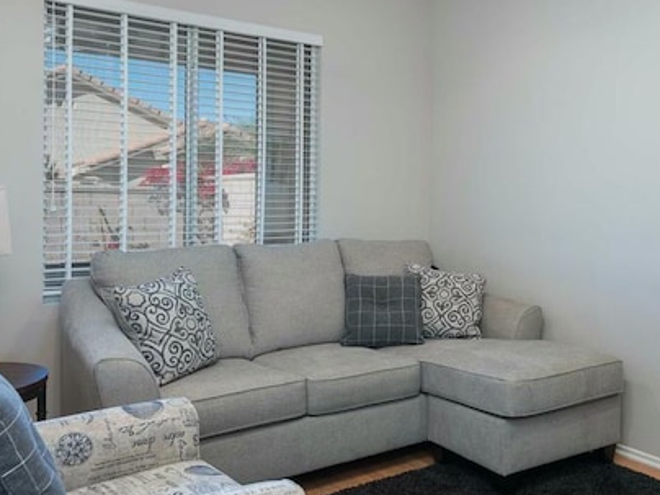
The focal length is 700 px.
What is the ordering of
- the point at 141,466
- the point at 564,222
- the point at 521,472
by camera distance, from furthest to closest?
1. the point at 564,222
2. the point at 521,472
3. the point at 141,466

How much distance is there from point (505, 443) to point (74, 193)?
7.54 ft

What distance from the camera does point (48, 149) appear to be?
3.39 m

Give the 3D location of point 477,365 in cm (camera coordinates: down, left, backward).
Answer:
(52, -66, -308)

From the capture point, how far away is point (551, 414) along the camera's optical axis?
2.99 metres

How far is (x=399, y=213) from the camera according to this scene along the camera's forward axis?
4472 mm

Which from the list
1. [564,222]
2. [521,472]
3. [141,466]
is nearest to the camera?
[141,466]

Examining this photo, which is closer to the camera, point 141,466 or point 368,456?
point 141,466

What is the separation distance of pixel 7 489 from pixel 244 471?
147 centimetres

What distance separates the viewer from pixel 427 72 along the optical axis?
4.53 metres

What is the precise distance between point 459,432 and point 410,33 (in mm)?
2591

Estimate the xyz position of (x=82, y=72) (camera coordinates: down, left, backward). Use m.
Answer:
(-0.85, 1.19, -3.45)

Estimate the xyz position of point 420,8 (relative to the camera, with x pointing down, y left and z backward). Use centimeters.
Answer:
(-157, -60, -449)

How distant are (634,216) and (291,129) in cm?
197

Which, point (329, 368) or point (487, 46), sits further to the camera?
point (487, 46)

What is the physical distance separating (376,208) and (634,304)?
1694mm

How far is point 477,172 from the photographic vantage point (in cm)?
419

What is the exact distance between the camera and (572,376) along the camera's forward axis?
3.00 meters

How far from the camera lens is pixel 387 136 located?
173 inches

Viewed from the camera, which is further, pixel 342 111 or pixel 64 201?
pixel 342 111

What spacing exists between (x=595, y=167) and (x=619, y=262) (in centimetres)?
50

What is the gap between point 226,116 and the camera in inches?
152

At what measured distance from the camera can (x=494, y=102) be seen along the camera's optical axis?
4.05 metres
